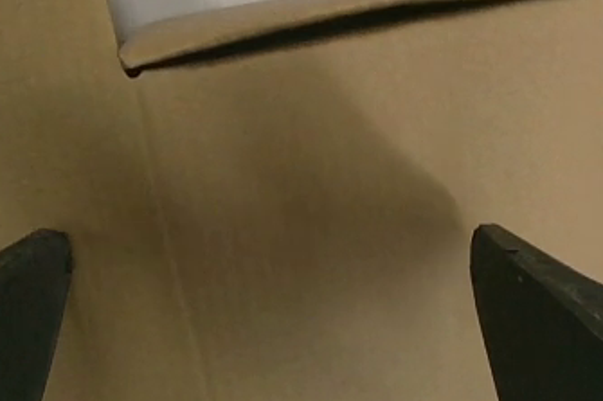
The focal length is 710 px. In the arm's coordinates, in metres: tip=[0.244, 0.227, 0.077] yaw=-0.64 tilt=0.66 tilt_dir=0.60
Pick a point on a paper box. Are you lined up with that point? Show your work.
Paper box: pixel (378, 198)
Where the gripper would land, going straight down: (261, 232)
Offset right in the image ~ 0.026 m
Offset up in the image ~ 0.007 m
Image right, in the arm's axes = (cos(yaw), sin(yaw)) = (cos(-0.64), sin(-0.64)) = (0.802, -0.597)
Image up, in the arm's axes = (-sin(yaw), cos(yaw)) = (0.597, 0.802)
Move = offset right * image right + offset up * image up = 0.026 * (0.802, -0.597) + 0.007 * (0.597, 0.802) = (0.025, -0.010) m
New position = tip + move = (0.244, 0.227) + (0.025, -0.010) = (0.269, 0.217) m
Length of the move = sqrt(0.025**2 + (-0.010)**2) = 0.027 m
Lined up (within 0.02 m)? 0.027 >= 0.02, so no
